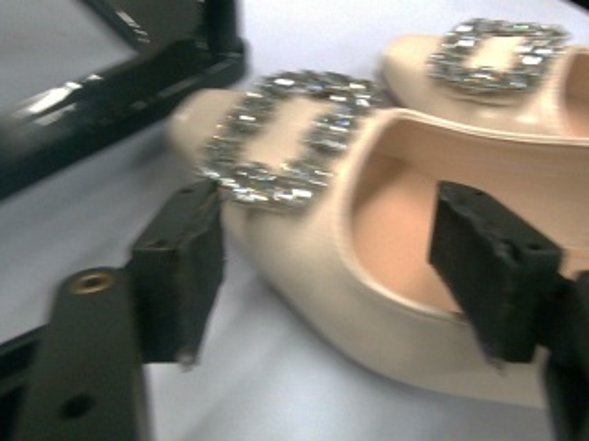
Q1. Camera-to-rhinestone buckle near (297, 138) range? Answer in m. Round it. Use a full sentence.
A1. The rhinestone buckle near (297, 138) has a depth from the camera of 0.13 m.

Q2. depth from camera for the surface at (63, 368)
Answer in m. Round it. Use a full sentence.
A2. Measured from the camera, the surface at (63, 368) is 0.05 m away.

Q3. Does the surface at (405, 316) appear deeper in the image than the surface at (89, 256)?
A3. no

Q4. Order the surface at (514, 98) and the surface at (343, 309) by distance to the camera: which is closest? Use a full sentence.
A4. Comparing how far the surface at (514, 98) and the surface at (343, 309) are from the camera, the nearer is the surface at (343, 309).

